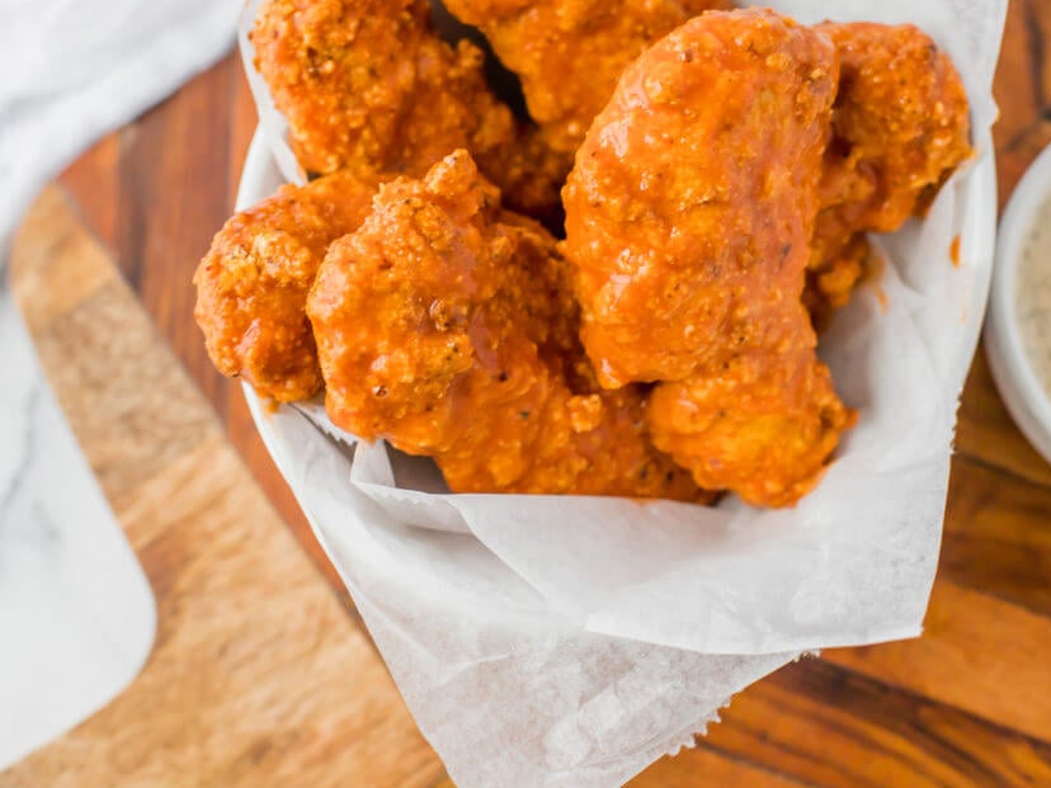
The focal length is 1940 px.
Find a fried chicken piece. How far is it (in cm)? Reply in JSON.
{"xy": [713, 248], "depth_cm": 36.7}
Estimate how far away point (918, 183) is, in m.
0.415
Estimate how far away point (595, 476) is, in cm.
41.0
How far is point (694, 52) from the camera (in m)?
0.360
